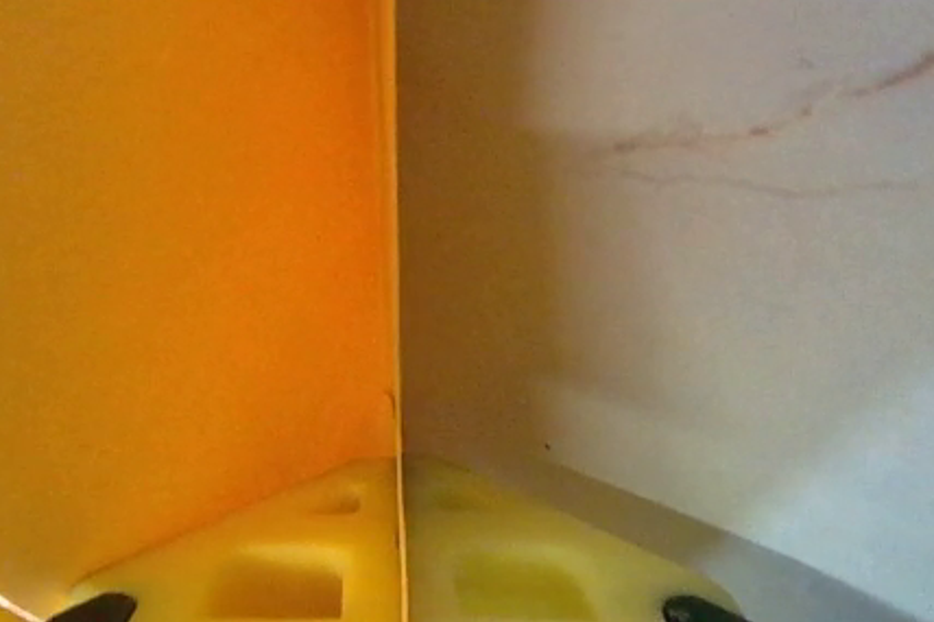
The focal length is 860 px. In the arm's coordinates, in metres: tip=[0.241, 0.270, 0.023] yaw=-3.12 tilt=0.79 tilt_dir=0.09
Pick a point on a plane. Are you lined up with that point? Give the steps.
Plane: pixel (44, 108)
Where the gripper would land if lowered straight down: (473, 444)
Gap right in the image ~ -0.017 m
Gap up in the image ~ 0.048 m
Image right, in the arm's axes = (cos(yaw), sin(yaw)) = (cos(-3.12), sin(-3.12)) = (-1.000, -0.022)
Image up, in the arm's axes = (-sin(yaw), cos(yaw)) = (0.022, -1.000)
Move = gap right * image right + gap up * image up = -0.017 * (-1.000, -0.022) + 0.048 * (0.022, -1.000) = (0.018, -0.048) m
Target = tip + move = (0.241, 0.270) + (0.018, -0.048) = (0.259, 0.222) m
Length of the move = sqrt(0.018**2 + (-0.048)**2) = 0.051 m
Lined up (within 0.02 m)? 0.051 >= 0.02, so no
